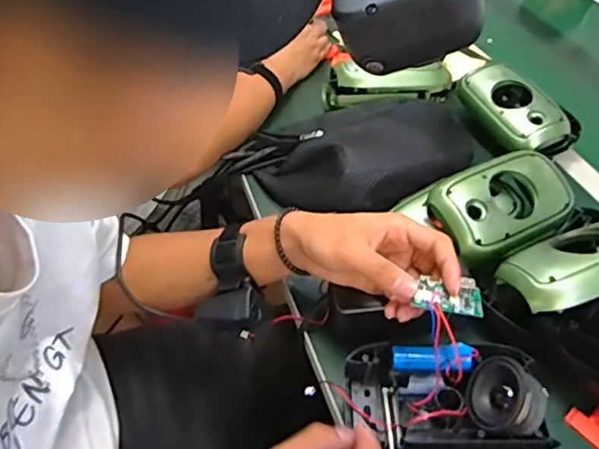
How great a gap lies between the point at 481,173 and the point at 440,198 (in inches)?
2.27

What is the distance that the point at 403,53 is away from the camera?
0.18 meters

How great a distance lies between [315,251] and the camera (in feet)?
1.63

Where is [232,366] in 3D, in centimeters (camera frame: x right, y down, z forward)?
(-7.5, 15.8, 69.1)

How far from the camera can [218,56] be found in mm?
209

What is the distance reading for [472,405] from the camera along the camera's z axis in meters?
0.47

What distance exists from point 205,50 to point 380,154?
43.9 centimetres

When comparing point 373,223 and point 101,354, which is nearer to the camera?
point 373,223

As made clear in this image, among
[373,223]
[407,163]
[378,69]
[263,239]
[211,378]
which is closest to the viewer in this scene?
[378,69]

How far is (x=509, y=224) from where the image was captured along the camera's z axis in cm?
56.1

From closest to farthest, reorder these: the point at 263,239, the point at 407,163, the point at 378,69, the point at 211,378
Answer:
the point at 378,69 < the point at 263,239 < the point at 407,163 < the point at 211,378

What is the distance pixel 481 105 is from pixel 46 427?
1.949 feet

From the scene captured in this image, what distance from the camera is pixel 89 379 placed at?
2.123 feet

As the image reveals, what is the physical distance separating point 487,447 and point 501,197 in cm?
26.2

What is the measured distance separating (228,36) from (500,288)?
42.0 cm

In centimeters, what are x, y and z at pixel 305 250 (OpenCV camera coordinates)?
(0.6, 2.1, 51.2)

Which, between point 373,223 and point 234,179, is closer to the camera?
point 373,223

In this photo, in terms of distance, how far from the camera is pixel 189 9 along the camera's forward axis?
0.19 metres

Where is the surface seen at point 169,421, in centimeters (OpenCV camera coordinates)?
(-14.0, 20.9, 66.9)

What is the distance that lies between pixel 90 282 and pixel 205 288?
11.1 cm

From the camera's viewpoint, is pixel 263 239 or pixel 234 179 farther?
pixel 234 179

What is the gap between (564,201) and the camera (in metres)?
0.59

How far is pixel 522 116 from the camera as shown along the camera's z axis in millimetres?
692
